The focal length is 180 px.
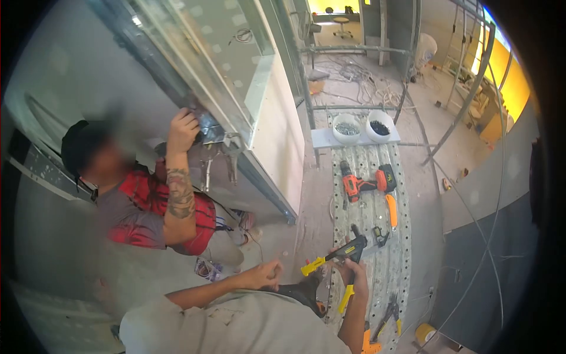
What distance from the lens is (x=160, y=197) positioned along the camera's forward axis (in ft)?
2.176

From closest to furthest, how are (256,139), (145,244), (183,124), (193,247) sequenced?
(183,124)
(145,244)
(256,139)
(193,247)

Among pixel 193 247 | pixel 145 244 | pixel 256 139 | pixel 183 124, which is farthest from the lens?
pixel 193 247

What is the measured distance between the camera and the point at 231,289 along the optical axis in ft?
1.460

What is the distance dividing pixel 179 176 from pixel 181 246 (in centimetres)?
44.6

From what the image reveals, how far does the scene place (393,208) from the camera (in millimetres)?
639

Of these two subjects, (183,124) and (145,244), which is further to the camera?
(145,244)

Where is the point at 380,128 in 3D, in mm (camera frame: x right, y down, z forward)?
(579, -277, 765)

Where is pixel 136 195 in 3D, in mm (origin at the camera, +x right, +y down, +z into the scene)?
(-477, 45, 536)

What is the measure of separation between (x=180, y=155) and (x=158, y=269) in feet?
6.441

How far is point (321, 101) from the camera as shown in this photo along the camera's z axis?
189.5 centimetres

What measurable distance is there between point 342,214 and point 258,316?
58.1 centimetres

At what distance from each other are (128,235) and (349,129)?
102.6cm

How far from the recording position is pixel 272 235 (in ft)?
5.107

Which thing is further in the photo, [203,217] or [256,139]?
[203,217]

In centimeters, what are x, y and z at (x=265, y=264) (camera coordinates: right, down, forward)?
(-0.3, 25.0, 51.4)

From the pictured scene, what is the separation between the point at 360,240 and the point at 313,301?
44.1cm

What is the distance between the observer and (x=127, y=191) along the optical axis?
0.503m

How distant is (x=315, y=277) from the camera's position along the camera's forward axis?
122.1 cm

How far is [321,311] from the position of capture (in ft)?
2.019

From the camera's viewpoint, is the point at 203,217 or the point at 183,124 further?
the point at 203,217

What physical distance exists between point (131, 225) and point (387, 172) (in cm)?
97.0

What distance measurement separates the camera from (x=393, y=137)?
2.397 ft
